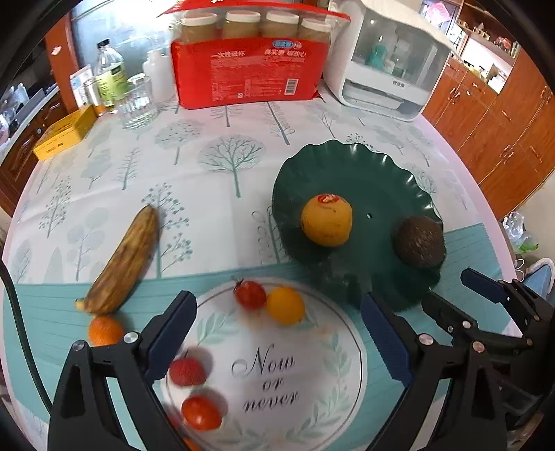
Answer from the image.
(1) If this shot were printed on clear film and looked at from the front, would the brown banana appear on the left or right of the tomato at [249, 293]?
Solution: left
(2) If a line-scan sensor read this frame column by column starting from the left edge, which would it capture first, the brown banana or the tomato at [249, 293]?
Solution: the brown banana
